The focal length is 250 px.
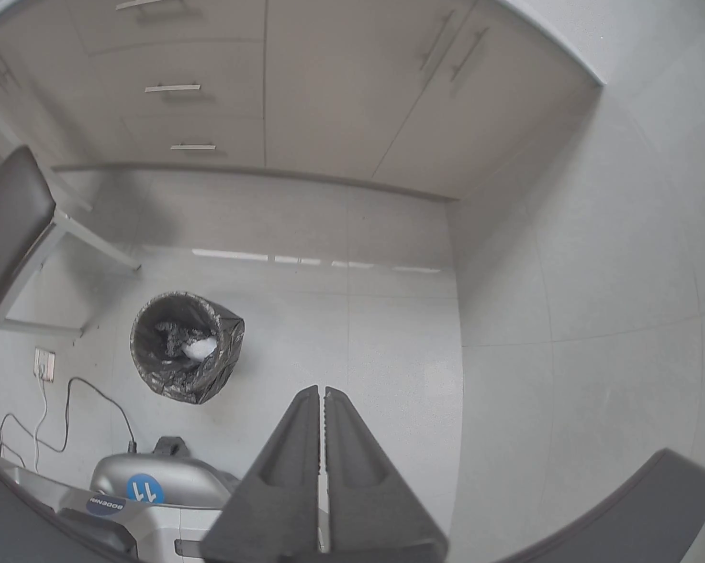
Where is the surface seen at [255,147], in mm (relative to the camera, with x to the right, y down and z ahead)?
(-292, -413, 660)

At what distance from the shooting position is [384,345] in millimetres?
870

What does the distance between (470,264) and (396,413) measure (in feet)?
2.037

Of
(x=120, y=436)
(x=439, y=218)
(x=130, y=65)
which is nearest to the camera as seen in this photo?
(x=130, y=65)

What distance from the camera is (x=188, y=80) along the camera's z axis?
393 millimetres

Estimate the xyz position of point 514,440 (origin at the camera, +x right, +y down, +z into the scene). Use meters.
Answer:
(0.529, 0.511, 0.658)

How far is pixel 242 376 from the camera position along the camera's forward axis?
0.707 metres

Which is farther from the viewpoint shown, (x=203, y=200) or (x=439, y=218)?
(x=439, y=218)

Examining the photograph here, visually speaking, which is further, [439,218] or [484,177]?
[439,218]

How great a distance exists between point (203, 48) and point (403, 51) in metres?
0.428

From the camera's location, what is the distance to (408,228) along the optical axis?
1018mm

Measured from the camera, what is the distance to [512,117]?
0.543 meters

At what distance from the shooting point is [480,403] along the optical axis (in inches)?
32.69

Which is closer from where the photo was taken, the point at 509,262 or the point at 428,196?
the point at 509,262

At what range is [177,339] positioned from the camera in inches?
21.27

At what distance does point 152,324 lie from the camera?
49.4 cm

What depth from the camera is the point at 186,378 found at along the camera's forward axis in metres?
0.467

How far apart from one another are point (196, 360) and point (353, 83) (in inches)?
31.02

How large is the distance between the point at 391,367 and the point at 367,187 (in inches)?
28.18

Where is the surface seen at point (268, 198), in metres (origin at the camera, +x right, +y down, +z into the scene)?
(-0.313, -0.314, 0.866)

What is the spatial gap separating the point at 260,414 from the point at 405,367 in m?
0.516

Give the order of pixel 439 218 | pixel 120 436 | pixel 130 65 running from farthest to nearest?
1. pixel 439 218
2. pixel 120 436
3. pixel 130 65

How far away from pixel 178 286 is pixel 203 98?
0.582m
